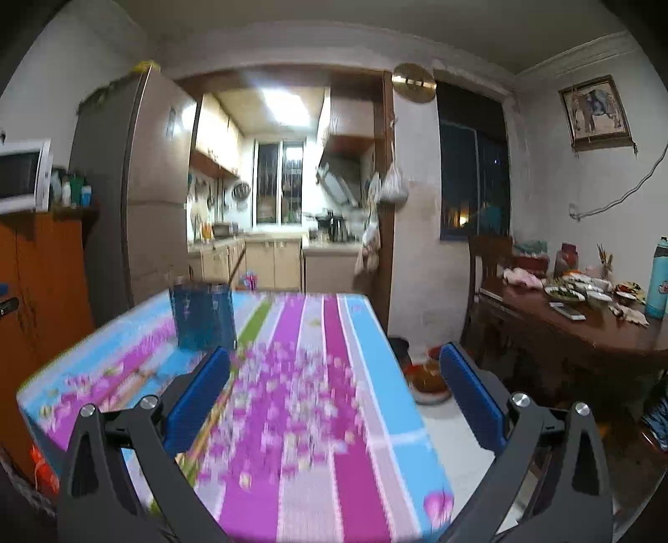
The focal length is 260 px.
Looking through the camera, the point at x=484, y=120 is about 5.4ft away.
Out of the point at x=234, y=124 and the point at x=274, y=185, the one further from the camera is the point at x=274, y=185.
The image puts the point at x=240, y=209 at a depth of 11.5ft.
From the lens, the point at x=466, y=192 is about 5.7ft away.
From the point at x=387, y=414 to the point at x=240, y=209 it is 12.1ft.
